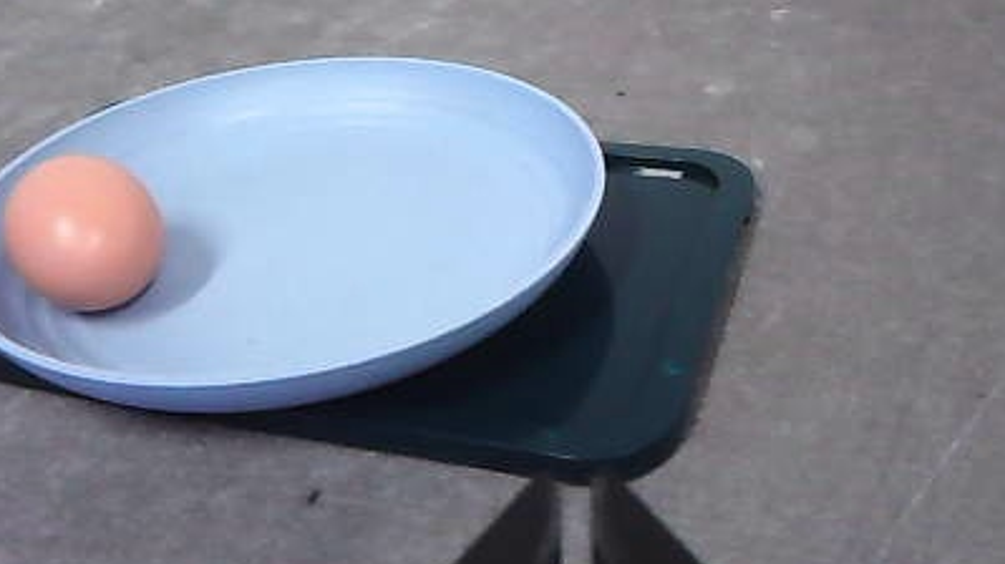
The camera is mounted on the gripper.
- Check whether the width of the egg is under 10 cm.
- Yes
